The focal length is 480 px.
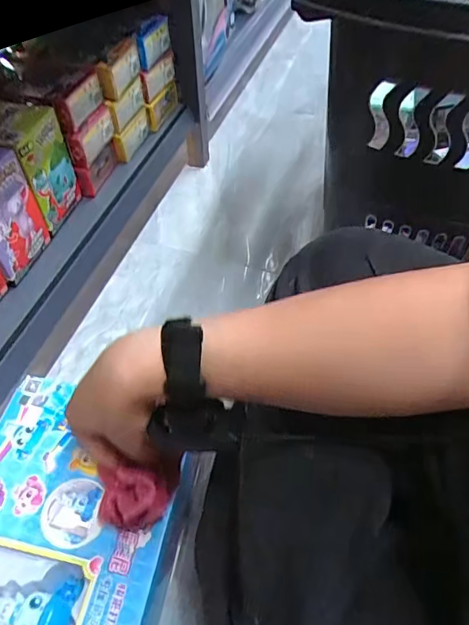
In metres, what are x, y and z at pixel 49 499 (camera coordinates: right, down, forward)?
(-0.168, 0.170, 0.426)

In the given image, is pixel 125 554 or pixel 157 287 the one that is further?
pixel 157 287

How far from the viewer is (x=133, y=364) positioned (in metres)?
0.326

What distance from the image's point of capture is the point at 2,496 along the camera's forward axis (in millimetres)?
429

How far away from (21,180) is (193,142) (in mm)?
357

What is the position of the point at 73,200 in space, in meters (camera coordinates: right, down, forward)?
(-0.205, -0.142, 0.603)

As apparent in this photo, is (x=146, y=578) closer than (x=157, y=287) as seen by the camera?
Yes

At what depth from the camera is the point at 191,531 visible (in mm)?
454

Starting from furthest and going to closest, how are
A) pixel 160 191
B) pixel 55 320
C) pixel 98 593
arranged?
pixel 160 191
pixel 55 320
pixel 98 593

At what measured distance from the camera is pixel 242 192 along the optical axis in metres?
0.792

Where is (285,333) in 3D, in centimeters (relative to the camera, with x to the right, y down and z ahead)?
(3.2, 1.3, 30.5)

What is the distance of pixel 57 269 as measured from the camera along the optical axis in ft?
2.064

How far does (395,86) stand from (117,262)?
18.34 inches

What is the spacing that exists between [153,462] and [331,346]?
0.193 m

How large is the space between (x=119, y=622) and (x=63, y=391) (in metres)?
0.220

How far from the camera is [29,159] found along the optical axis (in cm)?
49.6

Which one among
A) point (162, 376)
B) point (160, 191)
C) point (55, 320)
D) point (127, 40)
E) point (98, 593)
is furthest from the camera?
point (160, 191)

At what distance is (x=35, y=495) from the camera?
0.429 metres

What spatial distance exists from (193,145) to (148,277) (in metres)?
0.251

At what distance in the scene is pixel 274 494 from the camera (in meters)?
0.353

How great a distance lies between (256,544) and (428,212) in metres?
0.321

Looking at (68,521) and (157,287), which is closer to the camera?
(68,521)

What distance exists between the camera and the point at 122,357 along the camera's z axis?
336 mm
